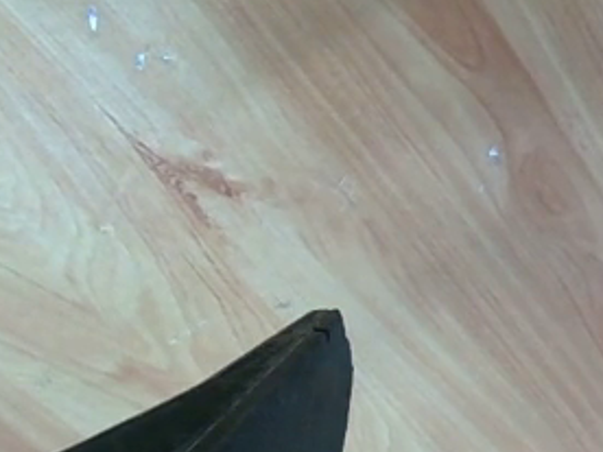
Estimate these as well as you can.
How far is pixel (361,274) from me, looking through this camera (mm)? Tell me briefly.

Pixel (361,274) lies at roughly 217 mm from the camera.

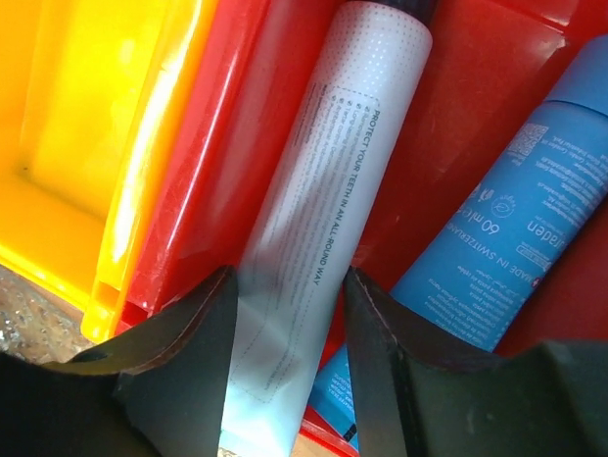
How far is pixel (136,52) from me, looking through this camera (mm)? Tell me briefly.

Pixel (136,52) lies at roughly 168 mm from the camera.

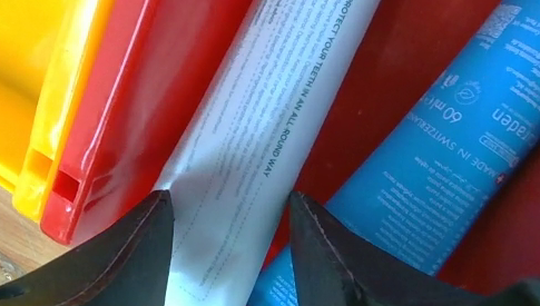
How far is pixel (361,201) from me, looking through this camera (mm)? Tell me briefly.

Pixel (361,201) lies at roughly 134 mm from the camera.

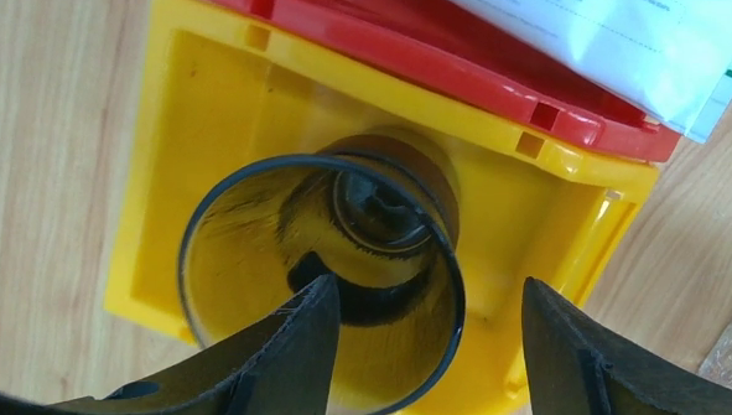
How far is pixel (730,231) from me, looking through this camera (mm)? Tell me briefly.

Pixel (730,231) lies at roughly 221 mm from the camera.

